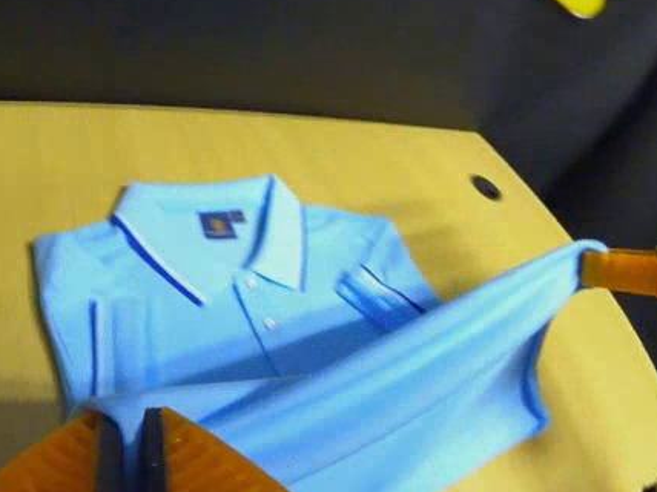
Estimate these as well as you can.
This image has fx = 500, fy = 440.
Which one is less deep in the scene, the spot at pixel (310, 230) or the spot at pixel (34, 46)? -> The spot at pixel (34, 46) is the nearer one.
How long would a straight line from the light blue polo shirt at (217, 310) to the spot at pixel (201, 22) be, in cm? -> It's about 25.7 cm.
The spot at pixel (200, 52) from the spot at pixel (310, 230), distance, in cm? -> I get 20.4 cm.
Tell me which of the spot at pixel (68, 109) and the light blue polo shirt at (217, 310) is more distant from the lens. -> It's the spot at pixel (68, 109).
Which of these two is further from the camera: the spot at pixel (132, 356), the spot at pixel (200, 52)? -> It's the spot at pixel (200, 52).
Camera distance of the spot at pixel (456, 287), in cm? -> About 51.1 cm from the camera.
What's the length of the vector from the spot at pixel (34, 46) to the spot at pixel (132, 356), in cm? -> It's about 27.7 cm.
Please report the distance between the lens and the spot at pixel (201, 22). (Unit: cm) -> 35.4 cm from the camera.
